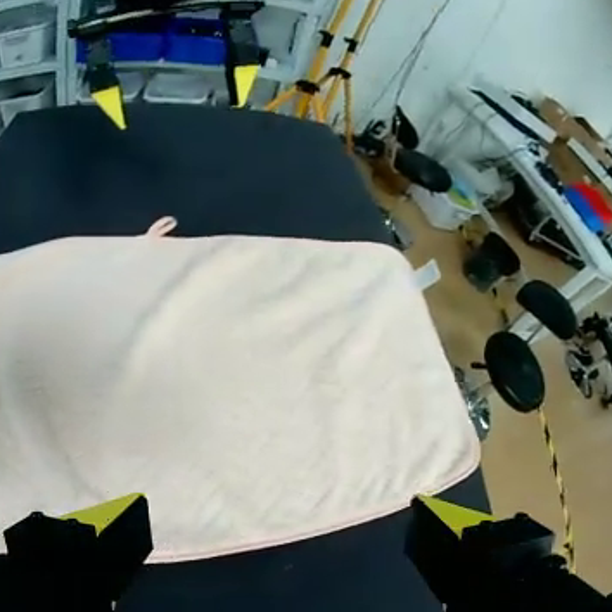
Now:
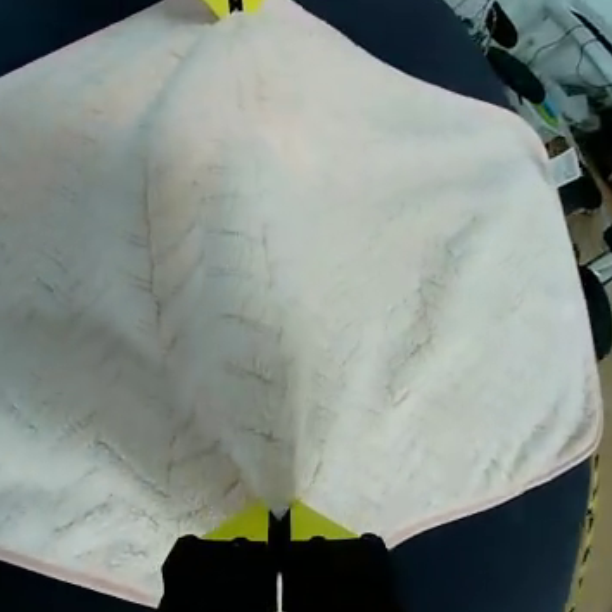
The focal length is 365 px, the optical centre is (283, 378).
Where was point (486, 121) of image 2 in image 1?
[354, 256]
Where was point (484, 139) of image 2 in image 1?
[359, 268]
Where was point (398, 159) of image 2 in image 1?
[293, 306]
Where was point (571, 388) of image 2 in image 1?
[445, 428]
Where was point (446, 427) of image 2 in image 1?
[342, 467]
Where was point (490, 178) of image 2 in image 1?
[362, 300]
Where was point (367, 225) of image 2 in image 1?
[275, 356]
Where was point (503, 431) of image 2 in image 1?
[388, 465]
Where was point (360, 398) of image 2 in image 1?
[283, 457]
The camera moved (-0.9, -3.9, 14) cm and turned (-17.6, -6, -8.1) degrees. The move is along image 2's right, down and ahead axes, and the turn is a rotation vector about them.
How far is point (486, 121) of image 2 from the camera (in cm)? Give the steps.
Same point in image 1: (354, 256)
Lens distortion: too large to triangulate
Depth by eye ≈ 24.0 cm
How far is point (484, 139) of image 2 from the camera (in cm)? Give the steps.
Same point in image 1: (359, 268)
Lens distortion: too large to triangulate
Depth by eye ≈ 23.6 cm
